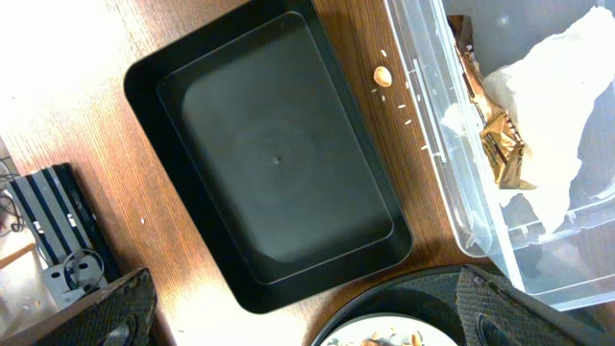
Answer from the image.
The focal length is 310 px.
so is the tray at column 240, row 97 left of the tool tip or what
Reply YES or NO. YES
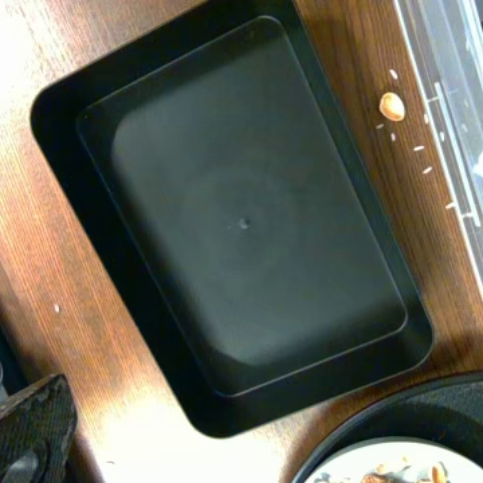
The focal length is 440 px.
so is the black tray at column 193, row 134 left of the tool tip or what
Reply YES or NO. YES
